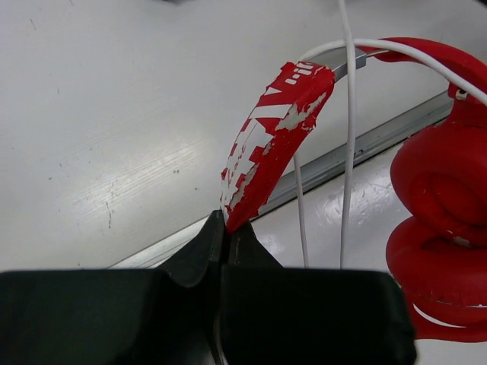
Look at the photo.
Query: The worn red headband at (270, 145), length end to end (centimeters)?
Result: About 6.5 cm, I think.
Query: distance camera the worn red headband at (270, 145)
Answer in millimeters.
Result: Depth: 104 mm.
